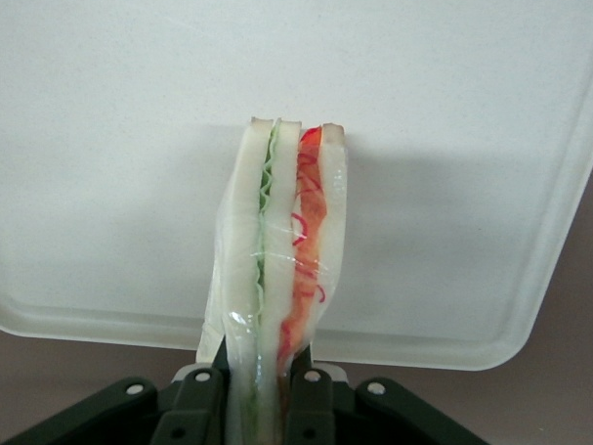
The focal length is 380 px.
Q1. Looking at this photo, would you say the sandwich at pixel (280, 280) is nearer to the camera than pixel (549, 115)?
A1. yes

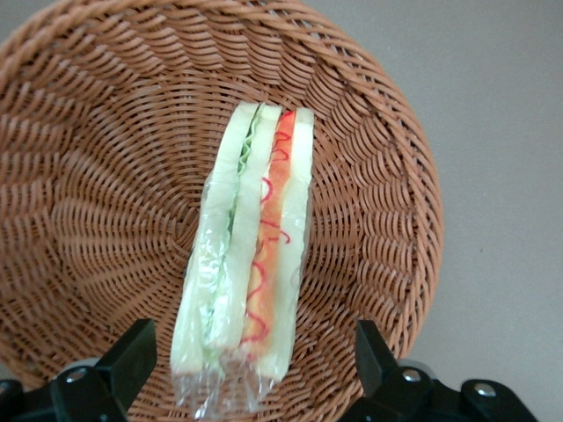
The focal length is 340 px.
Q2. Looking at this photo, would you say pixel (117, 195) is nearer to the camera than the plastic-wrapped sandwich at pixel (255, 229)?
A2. no

